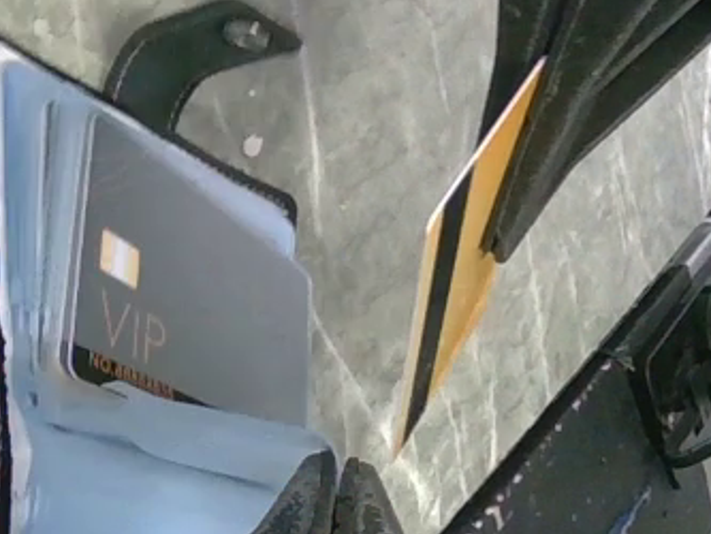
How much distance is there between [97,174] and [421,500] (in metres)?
0.152

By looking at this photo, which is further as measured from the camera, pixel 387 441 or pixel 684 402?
pixel 684 402

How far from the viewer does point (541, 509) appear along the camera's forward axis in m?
0.342

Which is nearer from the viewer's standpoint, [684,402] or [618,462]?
[618,462]

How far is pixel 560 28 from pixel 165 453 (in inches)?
4.53

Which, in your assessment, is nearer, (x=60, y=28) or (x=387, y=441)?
(x=60, y=28)

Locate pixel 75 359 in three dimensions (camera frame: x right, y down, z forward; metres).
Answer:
(-0.053, 0.018, 0.177)

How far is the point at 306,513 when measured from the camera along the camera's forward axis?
4.38 inches

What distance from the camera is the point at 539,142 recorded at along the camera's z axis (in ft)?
0.619

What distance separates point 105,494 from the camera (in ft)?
0.588

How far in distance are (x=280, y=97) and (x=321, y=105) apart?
0.018 m

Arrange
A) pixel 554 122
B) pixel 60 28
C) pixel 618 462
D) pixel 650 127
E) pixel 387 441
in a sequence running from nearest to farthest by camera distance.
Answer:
pixel 554 122 < pixel 60 28 < pixel 387 441 < pixel 618 462 < pixel 650 127

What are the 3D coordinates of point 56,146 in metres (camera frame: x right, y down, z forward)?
(-0.058, -0.023, 0.184)

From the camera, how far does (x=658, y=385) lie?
43.0 centimetres

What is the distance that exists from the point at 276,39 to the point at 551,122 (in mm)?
112

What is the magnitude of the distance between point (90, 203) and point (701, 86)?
50.0cm

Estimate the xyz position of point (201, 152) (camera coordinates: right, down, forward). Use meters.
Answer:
(-0.036, -0.027, 0.224)

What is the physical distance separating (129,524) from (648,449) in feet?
1.015

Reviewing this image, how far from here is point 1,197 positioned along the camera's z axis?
0.576 ft

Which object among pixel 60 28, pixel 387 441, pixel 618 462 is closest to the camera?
pixel 60 28

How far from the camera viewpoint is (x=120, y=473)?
0.597ft

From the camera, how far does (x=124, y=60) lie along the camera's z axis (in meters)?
0.227

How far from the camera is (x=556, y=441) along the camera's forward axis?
36.1 centimetres
